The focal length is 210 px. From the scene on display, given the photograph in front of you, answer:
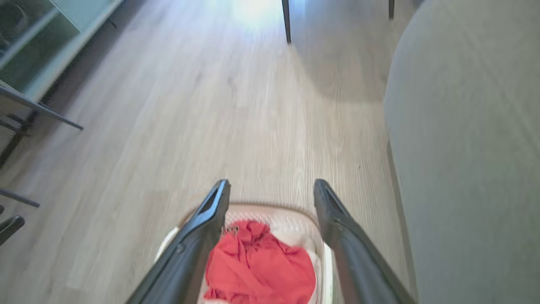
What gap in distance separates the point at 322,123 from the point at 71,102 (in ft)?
4.996

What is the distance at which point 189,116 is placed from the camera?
826 mm

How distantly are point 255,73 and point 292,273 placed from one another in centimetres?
70.2

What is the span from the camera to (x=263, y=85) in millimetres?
782

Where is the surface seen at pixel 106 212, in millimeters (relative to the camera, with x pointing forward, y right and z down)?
(701, -560, 214)

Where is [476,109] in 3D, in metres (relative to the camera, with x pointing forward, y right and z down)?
(0.181, 0.185, -0.037)

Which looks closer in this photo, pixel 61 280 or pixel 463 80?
pixel 463 80

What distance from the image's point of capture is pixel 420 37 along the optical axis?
26.5 centimetres

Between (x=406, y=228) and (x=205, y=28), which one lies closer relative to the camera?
(x=406, y=228)

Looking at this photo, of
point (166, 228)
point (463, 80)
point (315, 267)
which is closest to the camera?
point (463, 80)

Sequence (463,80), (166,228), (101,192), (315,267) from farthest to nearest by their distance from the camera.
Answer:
(101,192)
(166,228)
(315,267)
(463,80)

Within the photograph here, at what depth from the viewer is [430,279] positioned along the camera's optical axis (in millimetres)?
247

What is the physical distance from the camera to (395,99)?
0.328 meters

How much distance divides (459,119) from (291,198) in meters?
0.387

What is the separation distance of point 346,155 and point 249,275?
1.177 ft

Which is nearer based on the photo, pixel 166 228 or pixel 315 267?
pixel 315 267

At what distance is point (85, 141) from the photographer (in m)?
0.971

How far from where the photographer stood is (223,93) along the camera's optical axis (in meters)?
0.832

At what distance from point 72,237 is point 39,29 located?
127.2 cm

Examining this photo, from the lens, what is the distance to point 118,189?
73.9 cm

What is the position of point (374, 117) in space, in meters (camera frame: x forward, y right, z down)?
(0.574, 0.289, -0.090)

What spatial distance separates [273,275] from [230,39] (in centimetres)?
102.5

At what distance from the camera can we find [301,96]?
696 millimetres
